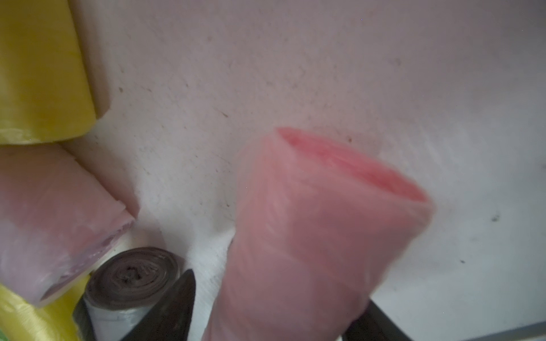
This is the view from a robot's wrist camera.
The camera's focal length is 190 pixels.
If this photo were flipped upside down, would the pink roll seen at <63, 222> appear below the yellow roll seen at <46, 102>? Answer in JSON.
Answer:
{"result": "no"}
For the longest reach from an image edge to the yellow roll seen at <46, 102>, should the arm enter from the right or left edge? Answer in JSON.
Answer:
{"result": "right"}
Which side of the pink roll seen at <63, 222> do I put my fingers on to slide it farther from the gripper, right or left, in the camera view? Answer in JSON.
Answer:
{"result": "right"}
